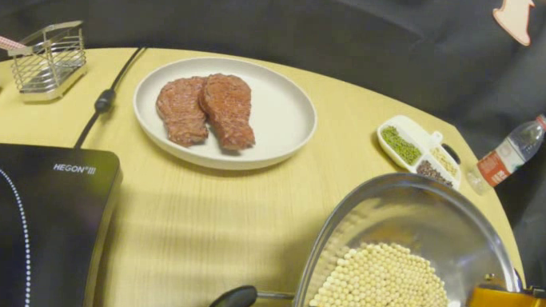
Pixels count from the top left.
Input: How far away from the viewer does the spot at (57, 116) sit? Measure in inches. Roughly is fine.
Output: Roughly 9 inches.
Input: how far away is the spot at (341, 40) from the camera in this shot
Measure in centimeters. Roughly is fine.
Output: Roughly 46 centimeters.
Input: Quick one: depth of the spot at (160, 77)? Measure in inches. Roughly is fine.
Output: Roughly 12 inches.
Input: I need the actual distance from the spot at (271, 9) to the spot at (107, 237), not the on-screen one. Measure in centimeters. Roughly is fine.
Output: Roughly 47 centimeters.
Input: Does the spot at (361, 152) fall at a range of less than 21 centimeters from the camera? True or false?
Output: False.
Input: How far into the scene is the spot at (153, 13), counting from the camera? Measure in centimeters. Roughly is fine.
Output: Roughly 37 centimeters.
